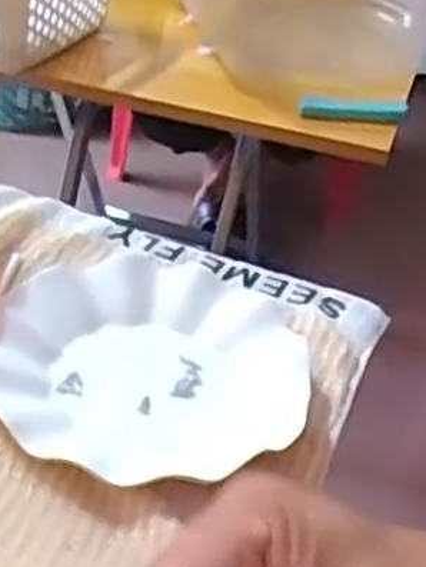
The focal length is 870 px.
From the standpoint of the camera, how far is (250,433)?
1.476ft

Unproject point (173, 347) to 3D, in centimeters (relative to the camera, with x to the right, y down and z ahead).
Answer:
(-2.4, 4.0, 53.2)

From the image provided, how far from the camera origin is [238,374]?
1.648 ft

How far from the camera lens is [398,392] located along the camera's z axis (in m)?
1.534

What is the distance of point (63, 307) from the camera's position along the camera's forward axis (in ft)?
1.740

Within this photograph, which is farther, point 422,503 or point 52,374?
point 422,503

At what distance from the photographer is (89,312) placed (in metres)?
0.539

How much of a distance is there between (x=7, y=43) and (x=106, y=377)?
0.436 meters

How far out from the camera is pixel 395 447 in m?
1.524

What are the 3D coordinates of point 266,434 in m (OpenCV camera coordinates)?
(0.028, 0.078, 0.447)

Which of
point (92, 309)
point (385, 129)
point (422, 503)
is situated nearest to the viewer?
point (92, 309)

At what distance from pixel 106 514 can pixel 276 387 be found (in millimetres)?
123

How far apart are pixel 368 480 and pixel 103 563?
1.195 metres

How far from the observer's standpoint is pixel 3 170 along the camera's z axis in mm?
1978

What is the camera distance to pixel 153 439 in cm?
45.2

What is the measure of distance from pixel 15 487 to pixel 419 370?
1190 mm

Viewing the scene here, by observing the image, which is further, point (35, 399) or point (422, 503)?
point (422, 503)

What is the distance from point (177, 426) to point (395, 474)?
1.138 m

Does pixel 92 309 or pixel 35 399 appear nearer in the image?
pixel 35 399

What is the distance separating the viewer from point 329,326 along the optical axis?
22.70 inches

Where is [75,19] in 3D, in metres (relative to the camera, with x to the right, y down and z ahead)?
(-0.136, -0.256, 0.883)

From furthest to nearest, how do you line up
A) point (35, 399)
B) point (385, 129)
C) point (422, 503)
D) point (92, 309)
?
point (422, 503) > point (385, 129) > point (92, 309) > point (35, 399)
